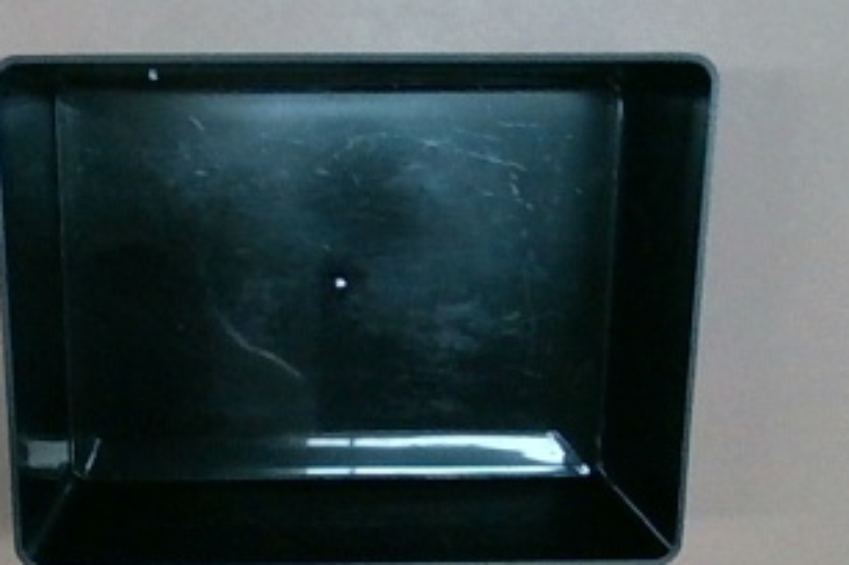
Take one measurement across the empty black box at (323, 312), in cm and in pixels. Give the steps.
Real size ~ 32.9 cm
Opposite edges: (4, 312), (696, 312)
Apparent size = 696 - 4 = 692 px
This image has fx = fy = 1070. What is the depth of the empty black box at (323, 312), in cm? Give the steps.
Depth = focal length * real size / apparent size = 1070 * 32.9 / 692 = 50.9 cm
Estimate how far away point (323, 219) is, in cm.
58.1
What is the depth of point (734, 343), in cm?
59.5
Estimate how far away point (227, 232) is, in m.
0.58
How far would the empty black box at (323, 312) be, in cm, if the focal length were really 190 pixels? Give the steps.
Depth = focal length * real size / apparent size = 190 * 32.9 / 692 = 9.0 cm
